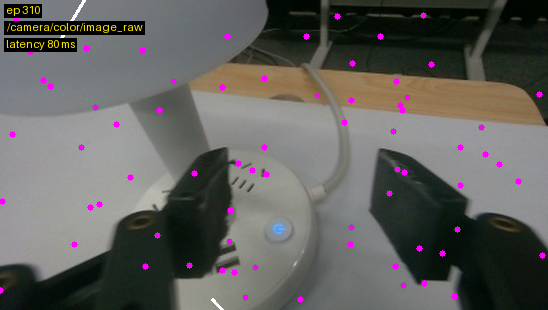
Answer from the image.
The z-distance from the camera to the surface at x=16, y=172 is 26.0 cm.
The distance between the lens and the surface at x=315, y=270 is 17.4 cm.
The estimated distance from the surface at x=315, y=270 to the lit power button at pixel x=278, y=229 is 3.9 cm.
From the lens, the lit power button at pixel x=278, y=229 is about 16.2 cm away.
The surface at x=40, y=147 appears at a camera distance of 28.1 cm.
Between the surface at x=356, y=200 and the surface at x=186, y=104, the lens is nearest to the surface at x=186, y=104.
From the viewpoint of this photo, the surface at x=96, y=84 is 6.3 cm away.
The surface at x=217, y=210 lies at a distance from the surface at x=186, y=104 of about 4.7 cm.
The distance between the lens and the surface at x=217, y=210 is 8.2 cm.
